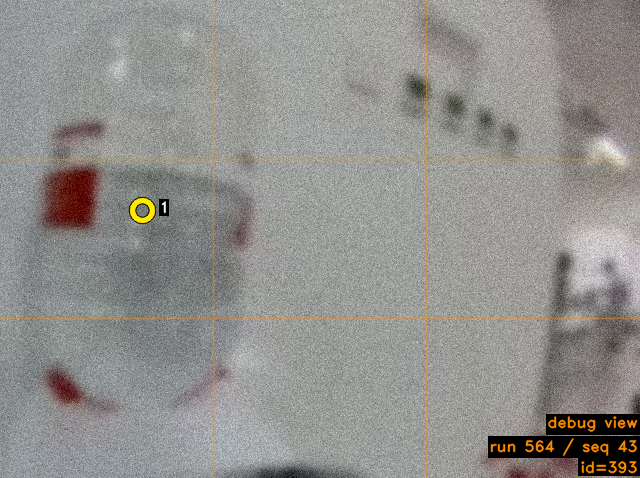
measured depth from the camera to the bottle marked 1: 13.6 inches.
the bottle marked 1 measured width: 8.6 inches.
